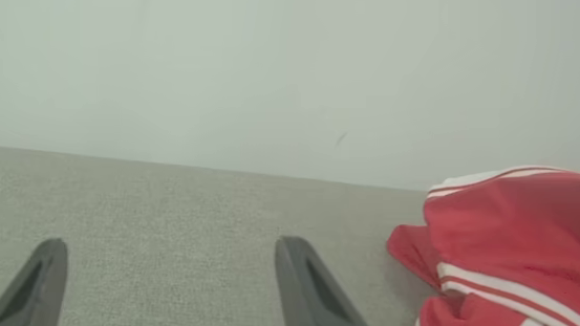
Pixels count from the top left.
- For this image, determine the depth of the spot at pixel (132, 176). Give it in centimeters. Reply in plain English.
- In camera coordinates, the spot at pixel (132, 176) has a depth of 43.5 cm.
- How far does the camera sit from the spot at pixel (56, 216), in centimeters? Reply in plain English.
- Seen from the camera, the spot at pixel (56, 216) lies at a depth of 34.1 cm.
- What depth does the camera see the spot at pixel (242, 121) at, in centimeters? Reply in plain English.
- The spot at pixel (242, 121) is at a depth of 67.5 cm.
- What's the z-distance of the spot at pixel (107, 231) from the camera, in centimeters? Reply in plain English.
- The spot at pixel (107, 231) is at a depth of 33.5 cm.
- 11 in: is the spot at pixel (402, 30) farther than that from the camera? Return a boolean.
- true
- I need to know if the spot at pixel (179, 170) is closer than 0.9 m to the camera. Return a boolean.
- true
